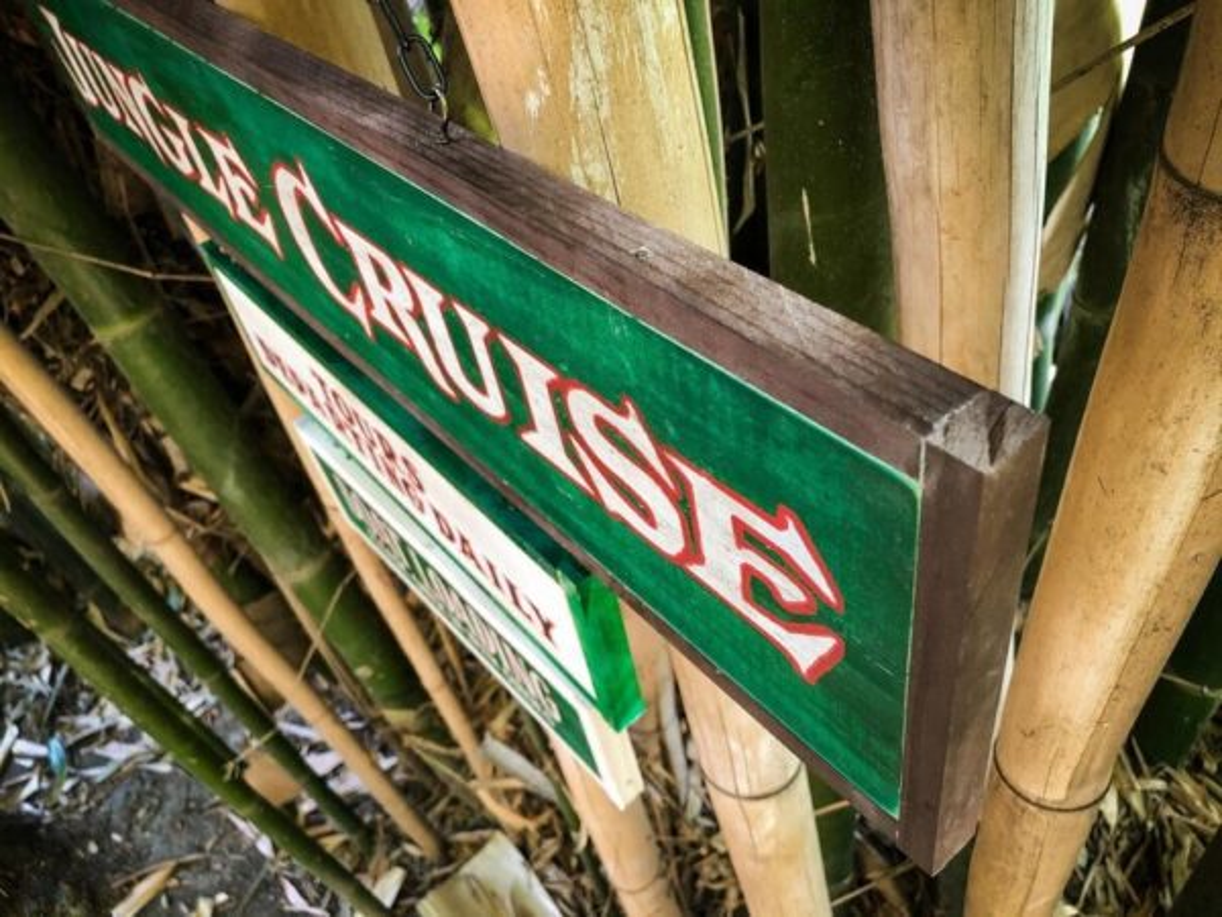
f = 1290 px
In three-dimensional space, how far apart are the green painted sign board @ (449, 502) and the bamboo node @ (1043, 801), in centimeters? 46.0 cm.
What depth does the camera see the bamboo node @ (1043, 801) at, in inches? 35.3 in.
